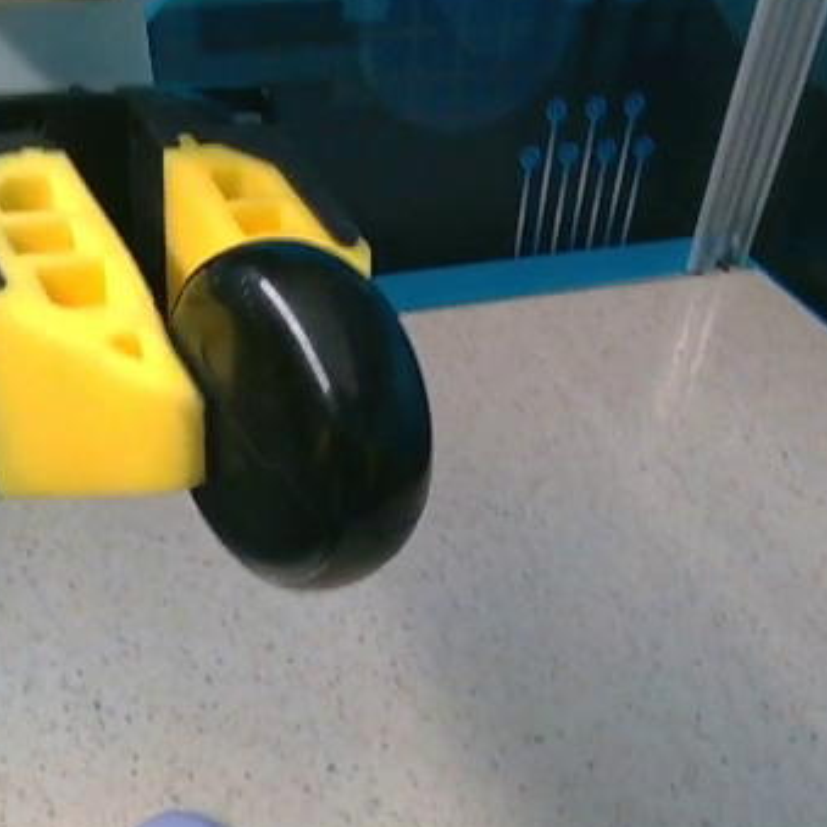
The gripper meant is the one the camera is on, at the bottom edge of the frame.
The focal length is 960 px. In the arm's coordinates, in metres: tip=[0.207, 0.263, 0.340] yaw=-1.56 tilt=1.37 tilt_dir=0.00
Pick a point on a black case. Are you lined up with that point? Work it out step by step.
Black case: at (306, 411)
Spot straight below the gripper: below the picture
Error right in the picture: about -0.010 m
Error up in the picture: about 0.044 m
Picture right, in the arm's axes = (cos(yaw), sin(yaw)) = (cos(-1.56), sin(-1.56)) = (0.011, -1.000)
Picture up, in the arm's axes = (-sin(yaw), cos(yaw)) = (1.000, 0.011)
Move = error right * picture right + error up * picture up = -0.010 * (0.011, -1.000) + 0.044 * (1.000, 0.011) = (0.044, 0.010) m
New position = tip + move = (0.207, 0.263) + (0.044, 0.010) = (0.251, 0.273) m
Distance to move = sqrt(0.044^2 + 0.010^2) = 0.045 m
Lined up (within 0.02 m)? 0.045 >= 0.02, so no
